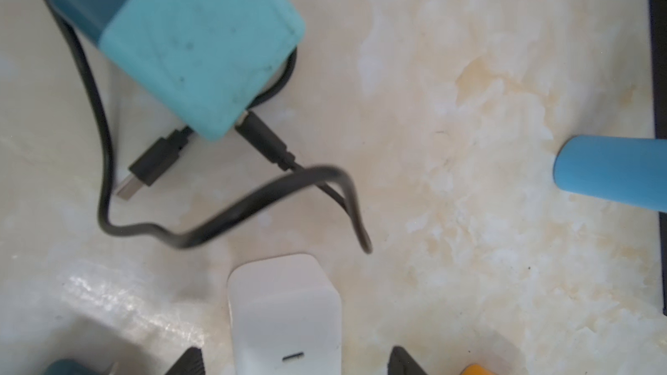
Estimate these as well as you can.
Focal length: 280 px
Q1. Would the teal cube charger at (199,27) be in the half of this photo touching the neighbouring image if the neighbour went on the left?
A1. Yes

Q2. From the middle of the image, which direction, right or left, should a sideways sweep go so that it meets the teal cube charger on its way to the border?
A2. Left

